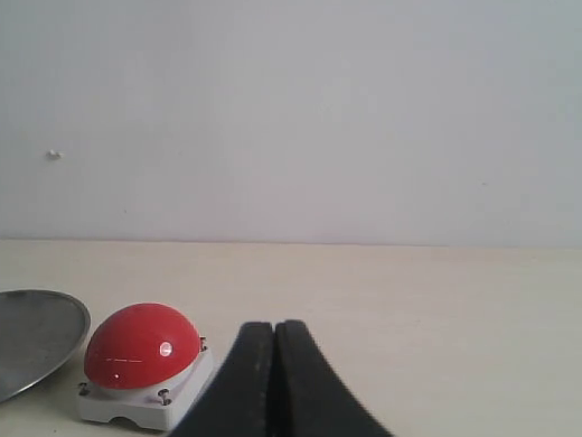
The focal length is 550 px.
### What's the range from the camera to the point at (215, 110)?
Close to 673 millimeters.

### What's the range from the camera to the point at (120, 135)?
703 millimeters or so.

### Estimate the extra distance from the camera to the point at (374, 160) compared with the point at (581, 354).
Around 184 millimeters deeper.

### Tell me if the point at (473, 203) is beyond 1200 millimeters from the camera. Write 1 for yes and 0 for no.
0

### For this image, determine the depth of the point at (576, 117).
About 620 millimeters.

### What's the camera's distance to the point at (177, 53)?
Close to 650 millimeters.

